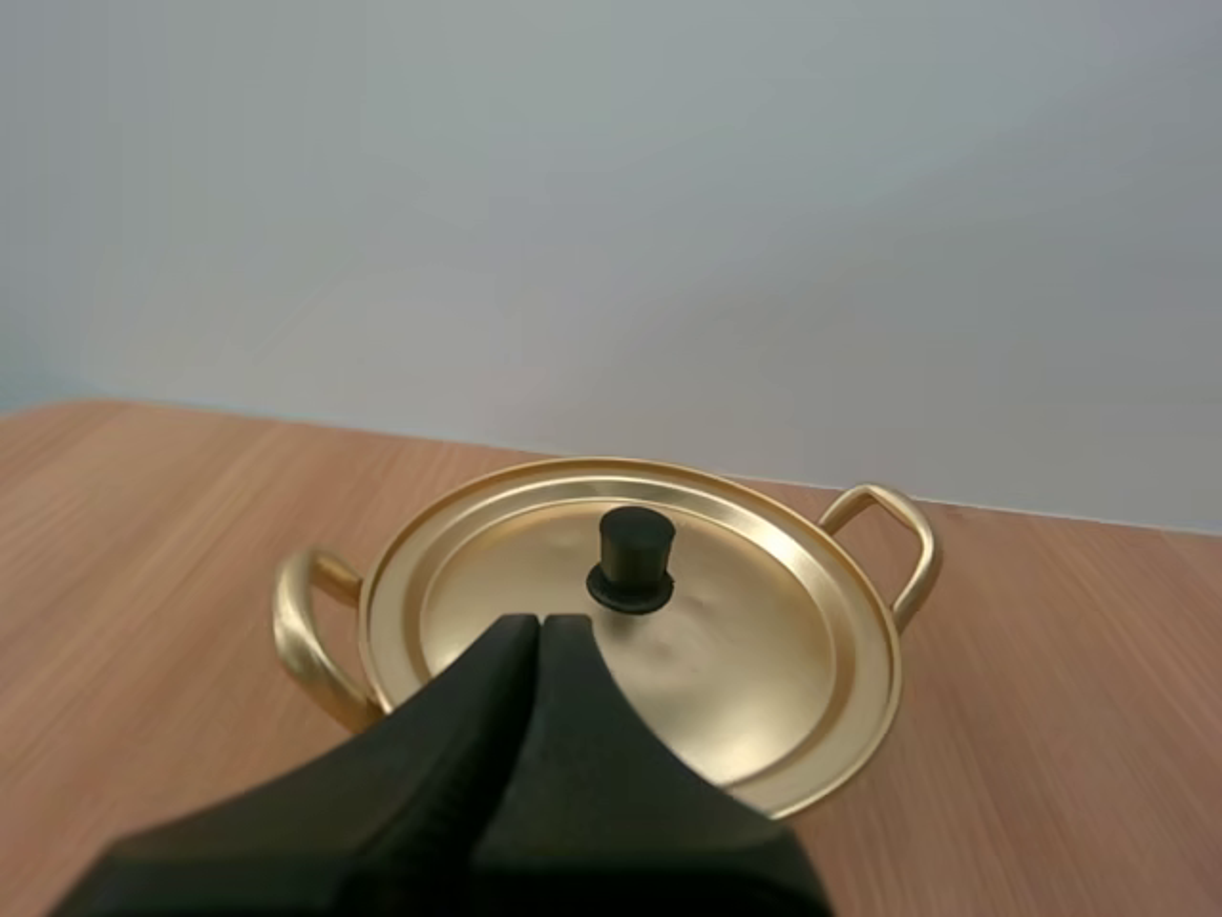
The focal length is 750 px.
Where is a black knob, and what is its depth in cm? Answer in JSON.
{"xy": [631, 581], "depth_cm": 22.5}
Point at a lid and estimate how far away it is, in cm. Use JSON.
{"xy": [745, 635], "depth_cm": 22.7}
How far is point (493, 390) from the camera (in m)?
0.425
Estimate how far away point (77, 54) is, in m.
0.340
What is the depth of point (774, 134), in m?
0.349
